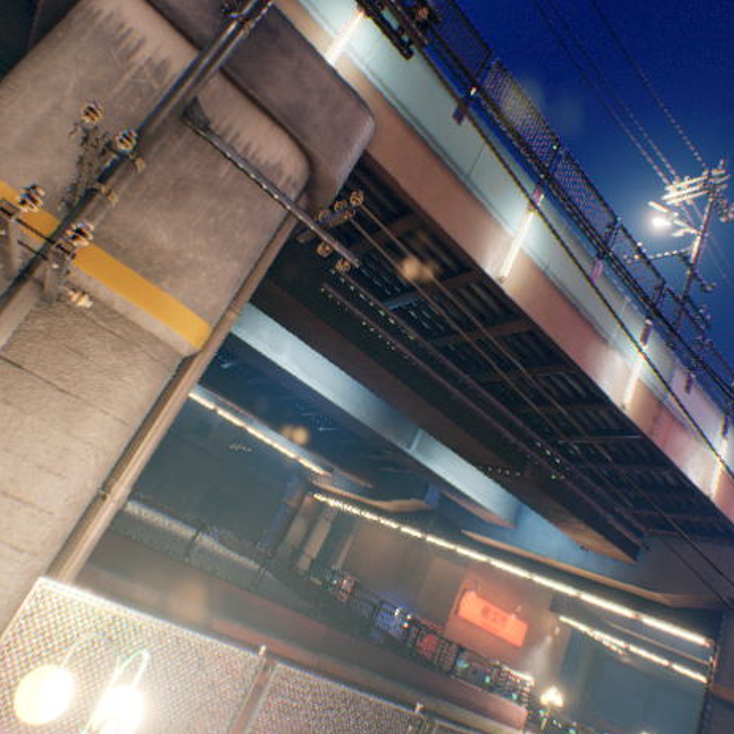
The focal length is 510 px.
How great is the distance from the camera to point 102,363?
5.58 m

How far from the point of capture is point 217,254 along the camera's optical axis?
20.8ft

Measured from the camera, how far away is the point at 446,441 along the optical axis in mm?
16281

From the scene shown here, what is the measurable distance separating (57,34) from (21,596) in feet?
20.1

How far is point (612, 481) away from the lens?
17297 millimetres

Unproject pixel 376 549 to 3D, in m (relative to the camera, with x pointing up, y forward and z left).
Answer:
(-14.01, 39.09, -0.69)

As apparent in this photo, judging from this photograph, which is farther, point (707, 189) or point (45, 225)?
point (707, 189)

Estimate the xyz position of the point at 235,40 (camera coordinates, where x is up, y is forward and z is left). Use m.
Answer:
(3.09, 4.73, 1.25)

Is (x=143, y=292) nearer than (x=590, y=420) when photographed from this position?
Yes

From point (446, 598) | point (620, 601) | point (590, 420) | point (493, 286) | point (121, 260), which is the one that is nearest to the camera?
point (121, 260)

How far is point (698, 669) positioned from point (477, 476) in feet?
62.2

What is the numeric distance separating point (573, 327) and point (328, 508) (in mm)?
46937

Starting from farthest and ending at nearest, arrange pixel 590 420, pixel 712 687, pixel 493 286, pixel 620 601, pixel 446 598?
pixel 446 598
pixel 620 601
pixel 712 687
pixel 590 420
pixel 493 286

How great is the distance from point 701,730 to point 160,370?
19.3 meters

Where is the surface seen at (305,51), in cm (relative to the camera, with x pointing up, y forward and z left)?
(441, 704, 87)

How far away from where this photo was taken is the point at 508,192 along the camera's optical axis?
10.5 metres

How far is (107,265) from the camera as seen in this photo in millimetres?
5593

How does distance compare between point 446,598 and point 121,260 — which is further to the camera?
point 446,598

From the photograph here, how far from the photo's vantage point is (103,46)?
18.5 ft

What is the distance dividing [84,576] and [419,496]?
19.3 meters

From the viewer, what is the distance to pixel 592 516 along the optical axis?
17.7 meters

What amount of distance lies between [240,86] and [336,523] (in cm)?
5745

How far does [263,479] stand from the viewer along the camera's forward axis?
5077 centimetres
